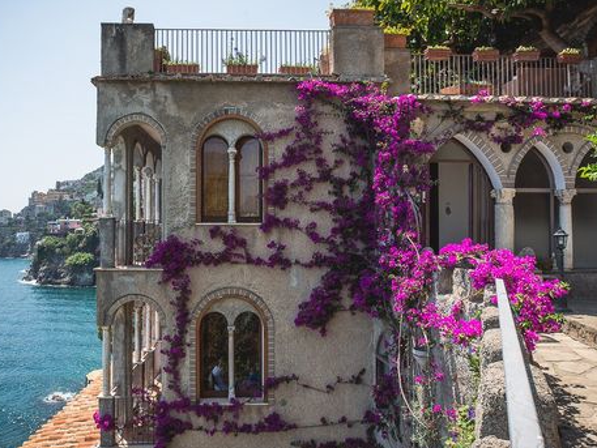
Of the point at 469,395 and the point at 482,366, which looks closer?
the point at 482,366

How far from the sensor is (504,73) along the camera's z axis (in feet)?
45.2

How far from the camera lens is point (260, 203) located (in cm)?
1200

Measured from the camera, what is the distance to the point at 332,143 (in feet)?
38.7

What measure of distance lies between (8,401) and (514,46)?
38.8m

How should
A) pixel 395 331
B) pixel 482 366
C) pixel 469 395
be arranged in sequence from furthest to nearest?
1. pixel 395 331
2. pixel 469 395
3. pixel 482 366

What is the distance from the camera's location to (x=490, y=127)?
12.6 metres

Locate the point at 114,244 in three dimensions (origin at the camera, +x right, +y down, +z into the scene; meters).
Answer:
(-4.40, 0.50, 11.47)

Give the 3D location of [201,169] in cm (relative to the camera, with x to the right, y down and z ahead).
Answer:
(-238, -135, 1181)

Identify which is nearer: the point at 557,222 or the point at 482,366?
the point at 482,366

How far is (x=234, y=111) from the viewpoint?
11.6m

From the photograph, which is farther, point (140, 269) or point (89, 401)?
point (89, 401)

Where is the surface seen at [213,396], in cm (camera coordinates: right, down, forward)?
(-208, 422, 1174)

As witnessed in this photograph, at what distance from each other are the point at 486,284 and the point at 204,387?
787cm

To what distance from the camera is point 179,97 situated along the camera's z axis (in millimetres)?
11501

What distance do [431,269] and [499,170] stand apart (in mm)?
5936

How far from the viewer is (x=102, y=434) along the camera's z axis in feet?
36.5

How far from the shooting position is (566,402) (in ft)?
20.4

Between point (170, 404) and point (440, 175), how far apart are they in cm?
1056

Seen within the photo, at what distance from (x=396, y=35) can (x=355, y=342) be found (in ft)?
25.5

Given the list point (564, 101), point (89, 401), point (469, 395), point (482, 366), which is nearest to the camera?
point (482, 366)

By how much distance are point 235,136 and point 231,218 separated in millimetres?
2016

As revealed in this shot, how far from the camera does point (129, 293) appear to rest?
11258 millimetres
